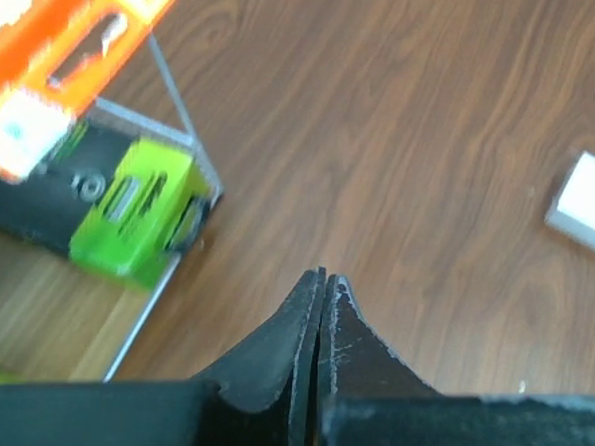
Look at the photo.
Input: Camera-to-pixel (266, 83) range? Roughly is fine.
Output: About 498 millimeters.
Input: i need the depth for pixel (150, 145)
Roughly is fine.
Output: Roughly 399 millimeters from the viewpoint.
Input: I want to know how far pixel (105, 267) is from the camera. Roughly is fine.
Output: It's about 367 millimeters away.
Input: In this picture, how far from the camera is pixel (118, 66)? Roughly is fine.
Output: Its depth is about 177 millimeters.
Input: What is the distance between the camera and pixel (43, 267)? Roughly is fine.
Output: Depth: 428 millimeters.
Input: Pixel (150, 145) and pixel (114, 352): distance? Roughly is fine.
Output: About 154 millimeters.
